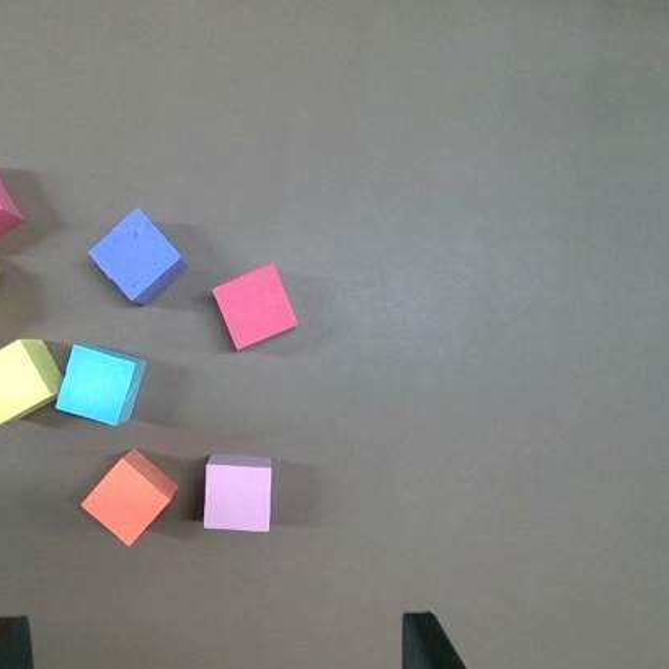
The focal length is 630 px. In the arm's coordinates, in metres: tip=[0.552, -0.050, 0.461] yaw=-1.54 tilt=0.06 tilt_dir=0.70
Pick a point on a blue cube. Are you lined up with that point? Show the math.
Blue cube: pixel (142, 261)
Going straight down, the gripper lands at: (262, 422)
Gap right in the picture ~ -0.101 m
Gap up in the picture ~ 0.150 m
Picture right, in the arm's axes = (cos(yaw), sin(yaw)) = (cos(-1.54), sin(-1.54)) = (0.031, -1.000)
Picture up, in the arm's axes = (-sin(yaw), cos(yaw)) = (1.000, 0.031)
Move = gap right * picture right + gap up * picture up = -0.101 * (0.031, -1.000) + 0.150 * (1.000, 0.031) = (0.147, 0.106) m
Target = tip + move = (0.552, -0.050) + (0.147, 0.106) = (0.699, 0.056) m
Distance to move = sqrt(0.147**2 + 0.106**2) = 0.181 m
Lined up (within 0.02 m)? 0.181 >= 0.02, so no
